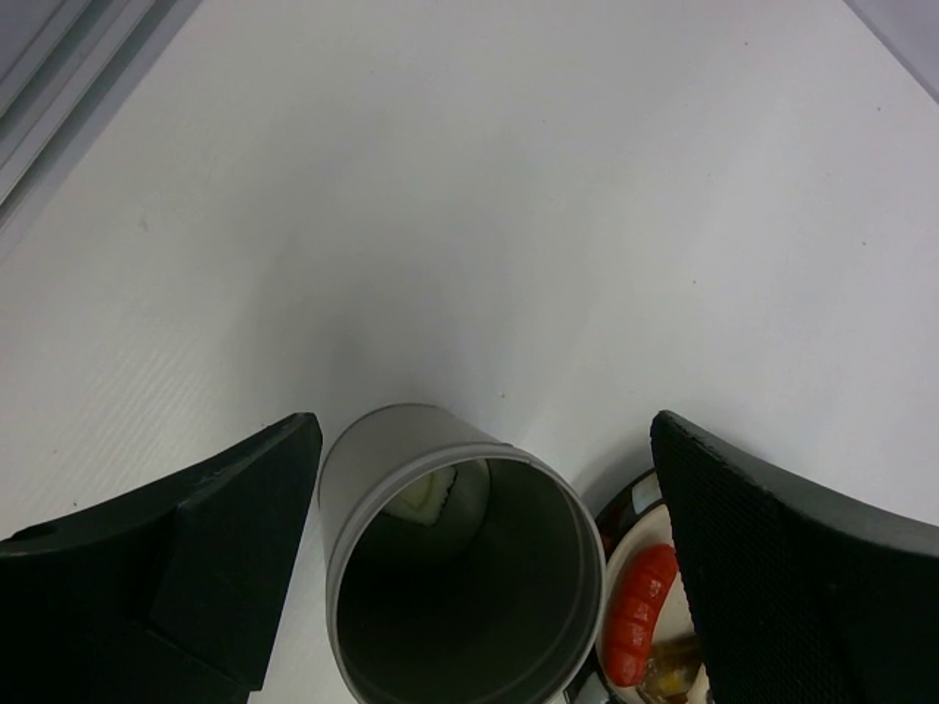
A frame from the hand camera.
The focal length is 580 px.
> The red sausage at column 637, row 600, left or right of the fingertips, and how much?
I'd say 10.1 centimeters right.
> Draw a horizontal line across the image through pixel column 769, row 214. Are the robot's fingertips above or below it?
In the image, the robot's fingertips are below pixel column 769, row 214.
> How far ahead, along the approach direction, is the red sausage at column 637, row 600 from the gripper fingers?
Looks like 3.3 centimeters.
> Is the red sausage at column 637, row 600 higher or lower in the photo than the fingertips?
In the photo, the red sausage at column 637, row 600 appears lower than the fingertips.
